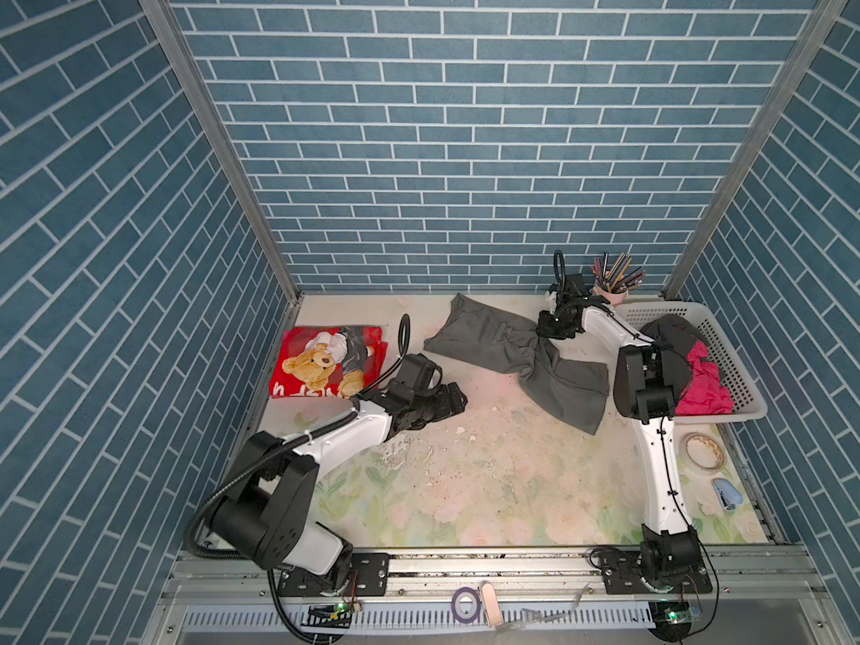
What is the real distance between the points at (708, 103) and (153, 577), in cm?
143.5
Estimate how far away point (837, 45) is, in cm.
72.1
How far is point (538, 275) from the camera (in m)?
1.227
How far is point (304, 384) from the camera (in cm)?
95.8
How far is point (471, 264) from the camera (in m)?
1.197
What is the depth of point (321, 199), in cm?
101.9
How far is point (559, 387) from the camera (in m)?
0.991
